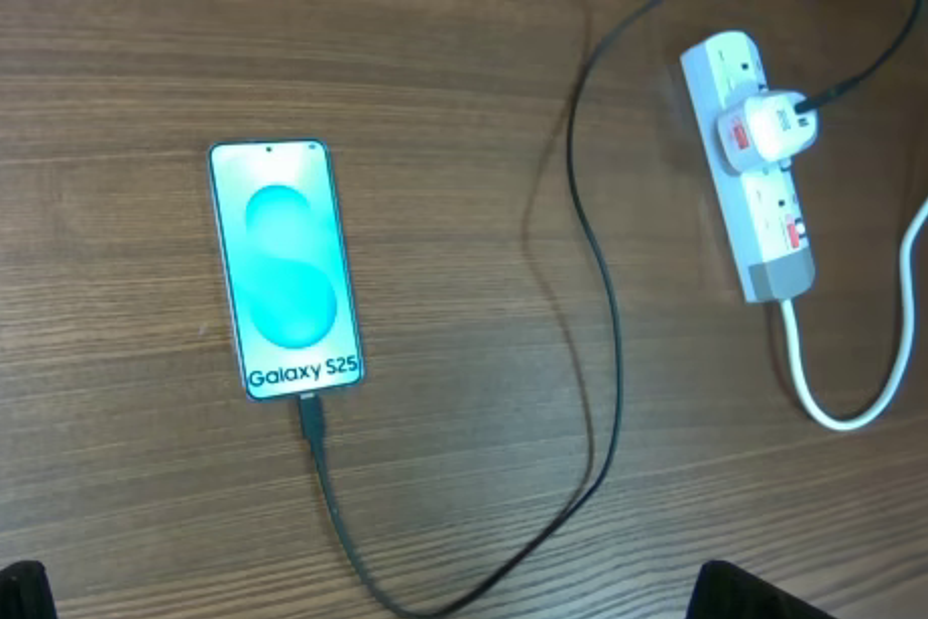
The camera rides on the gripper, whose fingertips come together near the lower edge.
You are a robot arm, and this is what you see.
1. Along the approach axis only, how far from the fingertips to the phone seen at [297, 339]? Report lengths in centimeters. Return JSON.
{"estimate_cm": 27.1}
2. Left or right of the gripper: the phone seen at [297, 339]? Return JSON.
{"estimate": "left"}
